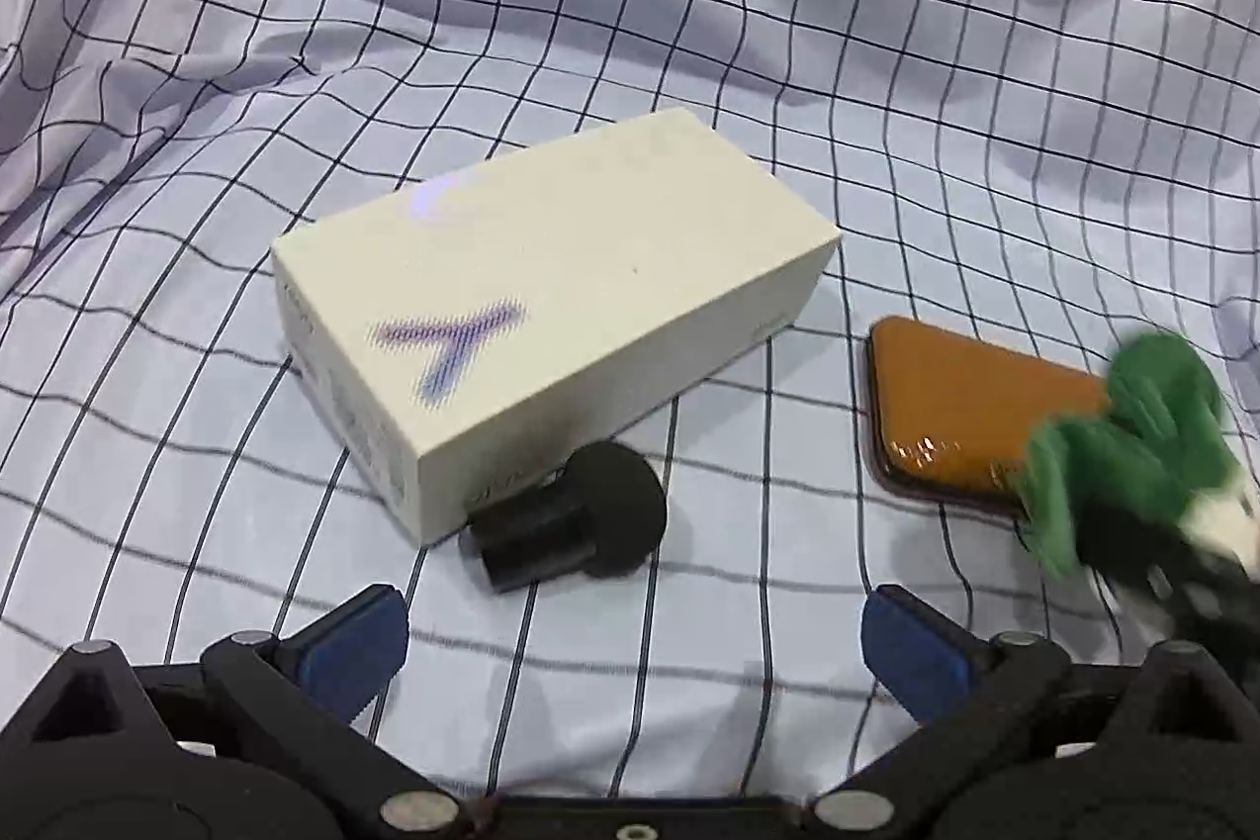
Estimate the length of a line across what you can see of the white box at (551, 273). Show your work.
Physical span ≈ 10.2 cm
Opposite edges: (486, 161), (637, 420)
Span in the image = √((637 - 486)² + (420 - 161)²) = 300 px
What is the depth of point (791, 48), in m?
0.389
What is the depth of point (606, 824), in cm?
5.9
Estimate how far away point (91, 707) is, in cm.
7.0
